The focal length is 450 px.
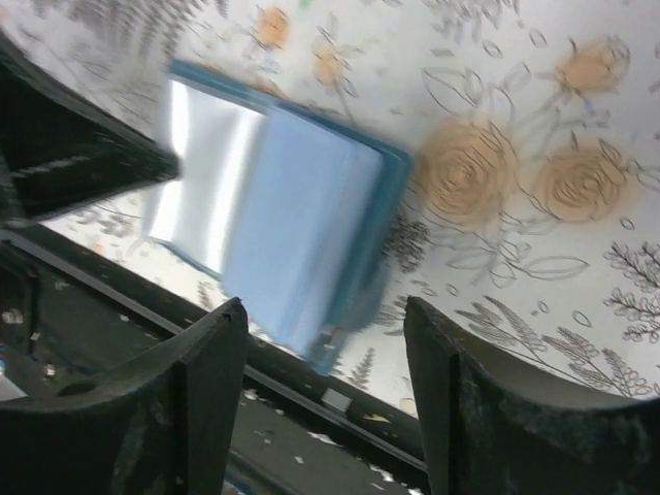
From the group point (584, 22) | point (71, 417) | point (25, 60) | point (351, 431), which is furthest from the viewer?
point (351, 431)

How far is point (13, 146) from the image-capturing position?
0.190 metres

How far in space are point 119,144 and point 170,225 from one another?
5.5 cm

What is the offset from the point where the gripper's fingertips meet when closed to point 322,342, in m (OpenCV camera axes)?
(-0.002, 0.022, 0.048)

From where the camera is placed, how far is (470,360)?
0.298ft

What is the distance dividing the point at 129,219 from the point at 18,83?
0.115m

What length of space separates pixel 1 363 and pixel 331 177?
39.3 centimetres

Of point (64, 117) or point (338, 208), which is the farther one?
point (64, 117)

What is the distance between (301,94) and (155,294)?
0.160 metres

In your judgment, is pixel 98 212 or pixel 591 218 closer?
pixel 591 218

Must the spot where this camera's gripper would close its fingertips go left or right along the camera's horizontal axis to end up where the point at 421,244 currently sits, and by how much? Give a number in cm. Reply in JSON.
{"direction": "right", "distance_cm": 4.0}

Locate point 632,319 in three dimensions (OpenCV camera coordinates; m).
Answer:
(0.105, 0.025, 0.153)

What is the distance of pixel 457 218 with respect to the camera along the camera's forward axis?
180 mm

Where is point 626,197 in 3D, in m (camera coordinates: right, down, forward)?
(0.100, -0.017, 0.150)

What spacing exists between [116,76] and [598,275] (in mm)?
283

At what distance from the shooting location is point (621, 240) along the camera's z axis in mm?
152

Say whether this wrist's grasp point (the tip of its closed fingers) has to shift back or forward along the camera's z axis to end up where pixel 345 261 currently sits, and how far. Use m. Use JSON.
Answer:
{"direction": "forward", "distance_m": 0.035}

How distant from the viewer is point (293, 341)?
0.647 ft

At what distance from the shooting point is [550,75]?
158 mm

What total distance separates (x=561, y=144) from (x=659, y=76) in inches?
1.32

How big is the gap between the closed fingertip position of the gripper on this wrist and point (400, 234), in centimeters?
6.0

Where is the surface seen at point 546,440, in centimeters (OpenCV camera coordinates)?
(2.6, 2.3, 5.3)

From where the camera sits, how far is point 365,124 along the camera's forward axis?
195 millimetres

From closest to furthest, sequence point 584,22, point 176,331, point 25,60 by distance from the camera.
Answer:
point 584,22 → point 25,60 → point 176,331

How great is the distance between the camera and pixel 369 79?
19.2 centimetres

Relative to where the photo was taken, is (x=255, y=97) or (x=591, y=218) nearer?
(x=591, y=218)

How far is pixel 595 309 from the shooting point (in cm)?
15.8
